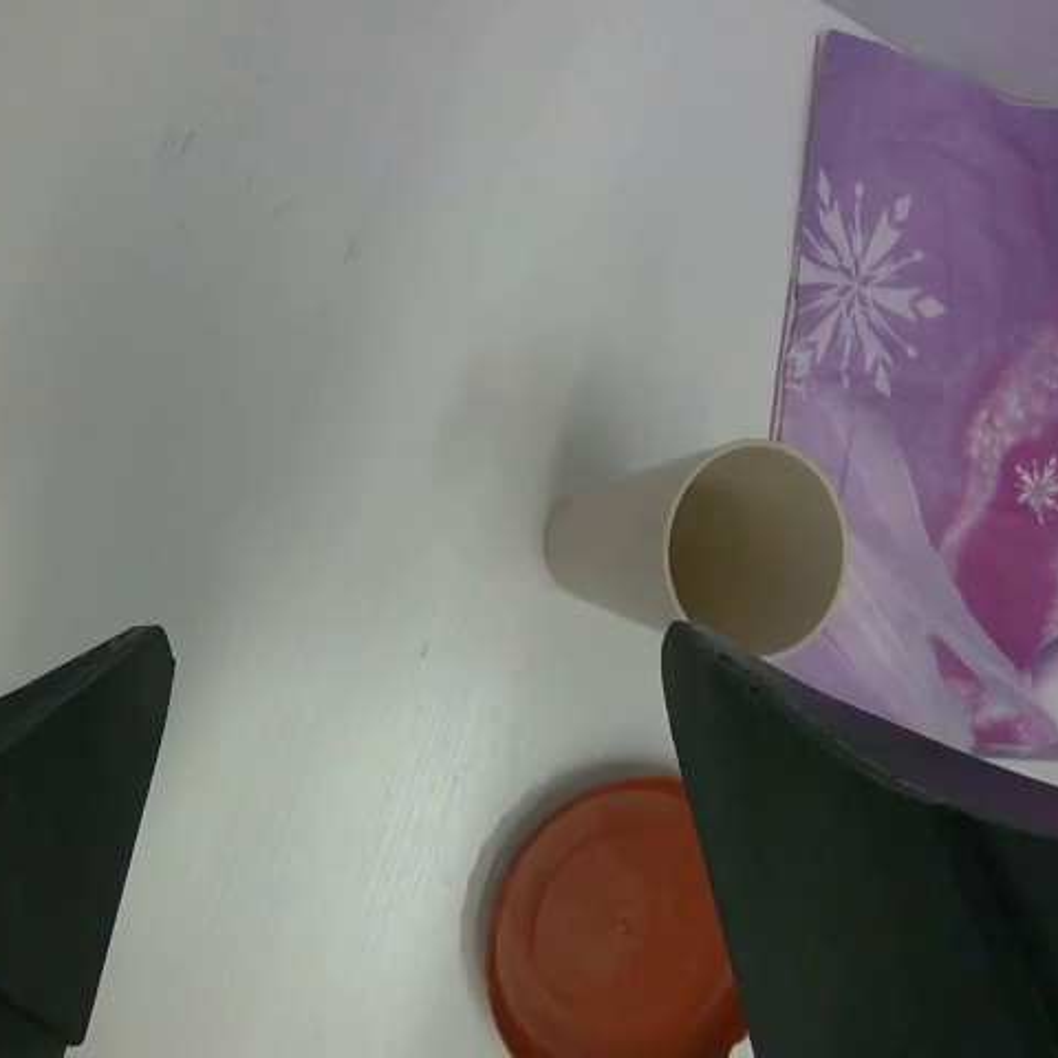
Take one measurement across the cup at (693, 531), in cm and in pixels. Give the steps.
True span ≈ 12.8 cm
Endpoints: (566, 501), (845, 567)
Span in the image = √((845 − 566)² + (567 − 501)²) = 287 px
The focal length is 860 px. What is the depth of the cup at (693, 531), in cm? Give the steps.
Distance from the camera = focal length × true span / span in the image = 860 × 12.8 / 287 = 38.4 cm
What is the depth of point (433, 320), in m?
0.426
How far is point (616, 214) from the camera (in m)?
0.457
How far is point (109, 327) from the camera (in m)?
0.382
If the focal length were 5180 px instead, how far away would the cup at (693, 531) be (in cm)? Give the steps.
Distance from the camera = focal length × true span / span in the image = 5180 × 12.8 / 287 = 231.0 cm
